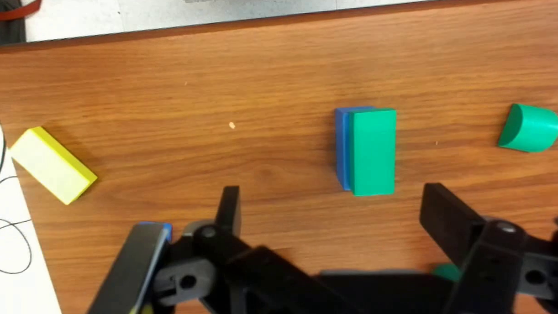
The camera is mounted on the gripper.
Operator: Which one is farther, camera-wise: point 404,265 or point 470,57?
Robot: point 404,265
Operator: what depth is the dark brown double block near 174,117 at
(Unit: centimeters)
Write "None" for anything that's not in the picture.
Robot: None
Operator: In this picture, how far from the camera is the green block near 372,152, in centimeters? Write "None" for anything that's not in the picture.
Robot: 23.1 cm
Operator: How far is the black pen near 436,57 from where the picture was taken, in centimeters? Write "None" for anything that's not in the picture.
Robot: None
